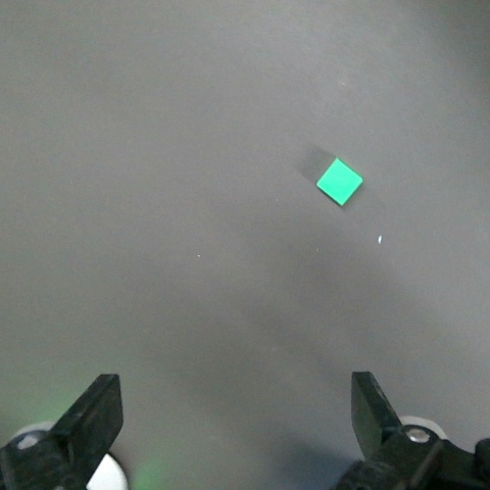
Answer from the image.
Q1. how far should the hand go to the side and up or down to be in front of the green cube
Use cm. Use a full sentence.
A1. Aiming the tool tip at the green cube without moving forward requires 9.5 cm right and 11.3 cm up.

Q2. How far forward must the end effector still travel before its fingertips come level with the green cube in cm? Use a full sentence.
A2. The fingertips would come level with the green cube after a forward move of 28.7 cm.

